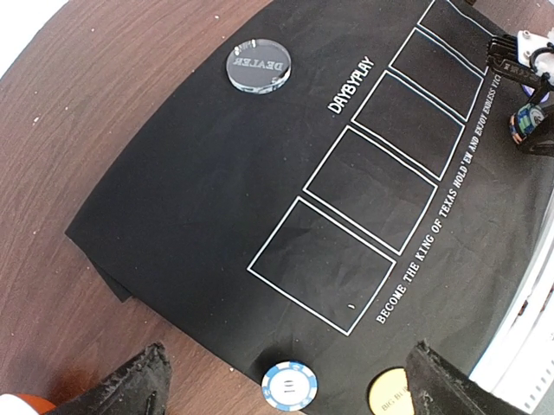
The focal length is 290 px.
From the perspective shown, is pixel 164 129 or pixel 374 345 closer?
pixel 374 345

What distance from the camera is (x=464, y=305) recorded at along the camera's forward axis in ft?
0.704

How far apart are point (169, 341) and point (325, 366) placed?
0.132 meters

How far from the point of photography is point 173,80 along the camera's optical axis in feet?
0.830

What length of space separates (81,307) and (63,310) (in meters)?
0.027

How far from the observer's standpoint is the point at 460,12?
0.824ft

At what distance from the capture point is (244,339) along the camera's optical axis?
0.213 metres

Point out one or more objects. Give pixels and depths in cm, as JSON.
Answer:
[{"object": "orange disc", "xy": [389, 393], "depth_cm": 19.9}]

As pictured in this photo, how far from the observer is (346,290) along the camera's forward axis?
219 millimetres

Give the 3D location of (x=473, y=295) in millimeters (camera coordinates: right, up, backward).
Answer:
(167, -70, -216)

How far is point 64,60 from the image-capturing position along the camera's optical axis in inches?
10.45

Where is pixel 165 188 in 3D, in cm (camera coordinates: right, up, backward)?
(-10.0, 2.3, -23.0)

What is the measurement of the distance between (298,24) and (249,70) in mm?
79

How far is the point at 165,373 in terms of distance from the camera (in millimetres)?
90

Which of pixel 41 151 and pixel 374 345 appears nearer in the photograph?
pixel 374 345

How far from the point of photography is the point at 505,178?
0.760 feet

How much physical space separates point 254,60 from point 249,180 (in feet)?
0.386

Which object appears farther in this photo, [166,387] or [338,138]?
[338,138]
